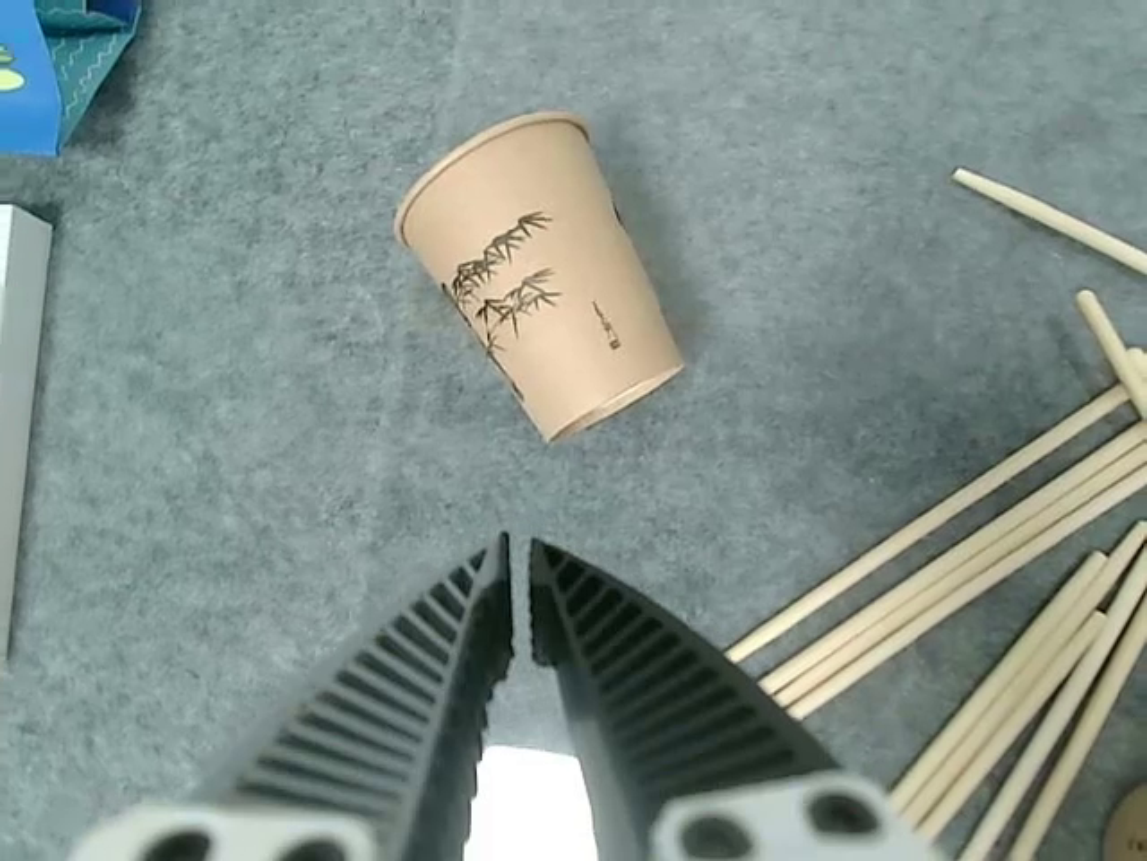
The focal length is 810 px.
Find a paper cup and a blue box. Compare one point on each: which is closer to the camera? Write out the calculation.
Paper cup: at (538, 269), depth: about 24.4 cm
Blue box: at (47, 61), depth: about 31.1 cm
Depths: 24.4 < 31.1
Answer: paper cup
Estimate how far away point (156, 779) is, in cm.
30.3
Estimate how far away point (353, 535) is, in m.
0.305
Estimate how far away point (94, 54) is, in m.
0.338
